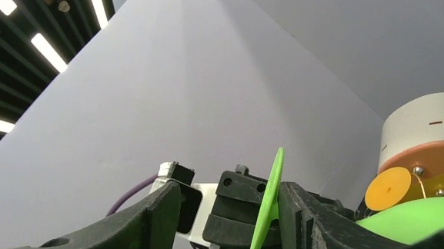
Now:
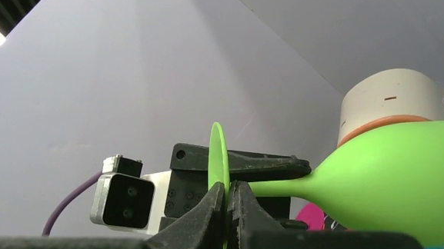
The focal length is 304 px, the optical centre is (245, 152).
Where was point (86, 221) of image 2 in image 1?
hidden
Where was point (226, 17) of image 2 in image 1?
[266, 43]
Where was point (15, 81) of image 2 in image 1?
[73, 103]
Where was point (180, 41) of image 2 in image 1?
[221, 66]
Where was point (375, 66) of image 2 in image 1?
[417, 89]
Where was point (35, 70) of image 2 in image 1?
[90, 93]
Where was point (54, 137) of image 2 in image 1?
[103, 155]
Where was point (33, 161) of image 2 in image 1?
[83, 176]
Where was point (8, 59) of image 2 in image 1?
[69, 84]
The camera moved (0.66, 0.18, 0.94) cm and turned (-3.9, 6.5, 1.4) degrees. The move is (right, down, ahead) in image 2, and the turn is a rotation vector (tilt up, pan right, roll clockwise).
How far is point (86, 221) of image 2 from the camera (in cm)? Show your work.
Match in image 1: hidden, so can't triangulate
Depth by eye ≈ 79.1 cm
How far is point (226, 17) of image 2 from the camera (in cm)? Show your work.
Match in image 1: (266, 43)
Lens distortion: small
Without the rotation = (266, 43) rotated by (3.9, -6.5, -1.4) degrees = (229, 19)
Disparity in x = 229 - 226 = 3 px, too small to triangulate
Depth by eye ≈ 91.1 cm
